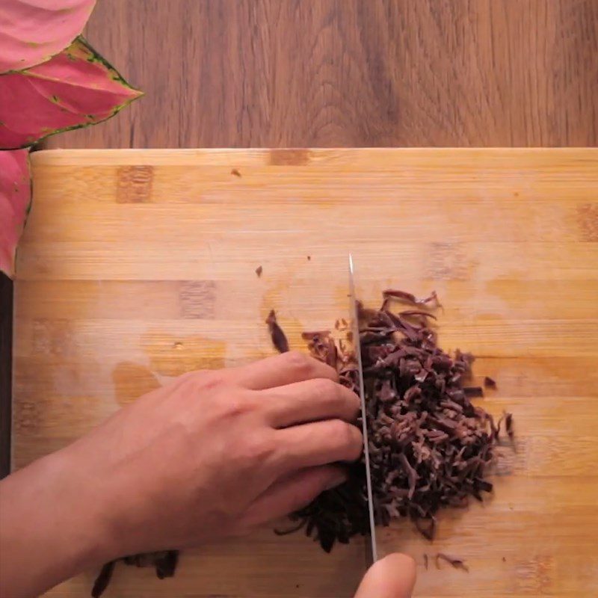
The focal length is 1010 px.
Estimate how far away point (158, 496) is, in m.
0.52
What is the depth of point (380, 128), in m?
0.64
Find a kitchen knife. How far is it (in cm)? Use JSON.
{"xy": [362, 397], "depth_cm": 56.0}
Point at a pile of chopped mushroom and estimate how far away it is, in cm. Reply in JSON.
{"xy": [405, 424], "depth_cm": 56.1}
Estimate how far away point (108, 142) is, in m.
0.63
